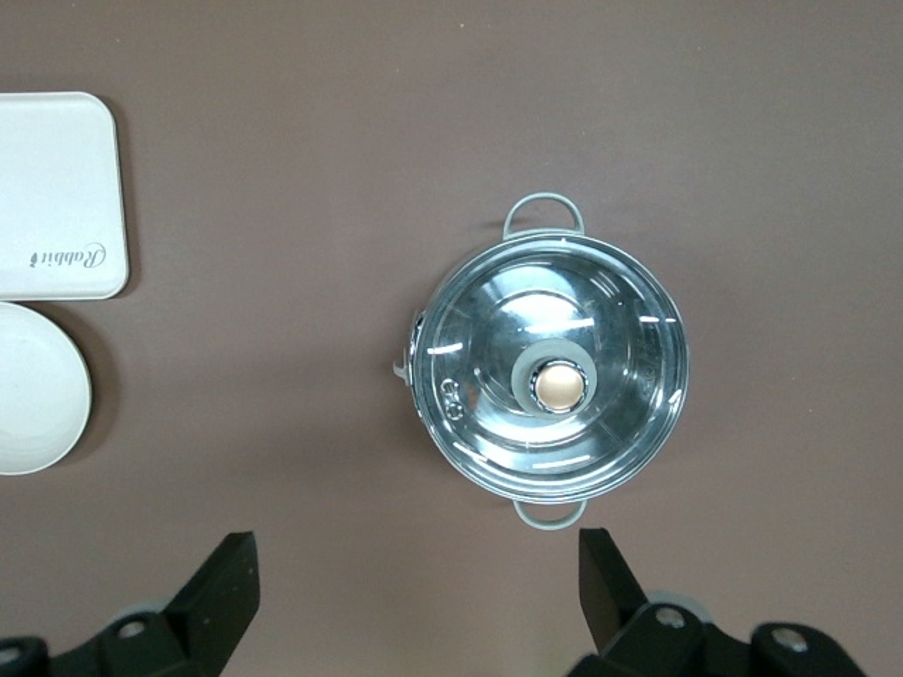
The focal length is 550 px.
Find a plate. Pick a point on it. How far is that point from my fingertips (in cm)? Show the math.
Where the fingertips would meet: at (419, 539), depth ≈ 16.4 cm
Plate: at (35, 388), depth ≈ 63.0 cm
Ahead = object depth − fingertip depth = 63.0 − 16.4 = 46.6 cm
Right of the fingertips ≈ -47.8 cm
Down from the fingertips ≈ -0.4 cm
Total distance = √(ahead² + right² + down²) = √(46.6² + (-47.8)² + (-0.4)²) = 66.8 cm
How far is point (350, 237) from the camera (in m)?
0.597
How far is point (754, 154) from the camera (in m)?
0.571
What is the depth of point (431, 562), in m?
0.643
